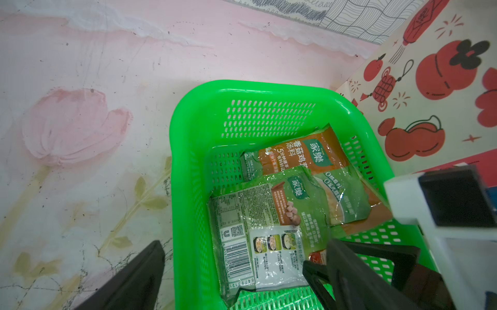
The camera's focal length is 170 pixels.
the small barcode tag at (x=237, y=257) width estimate: 0.029 m.
breadth of the packet at (x=270, y=213): 0.141 m.
depth reading for the packet at (x=270, y=213): 0.217 m.
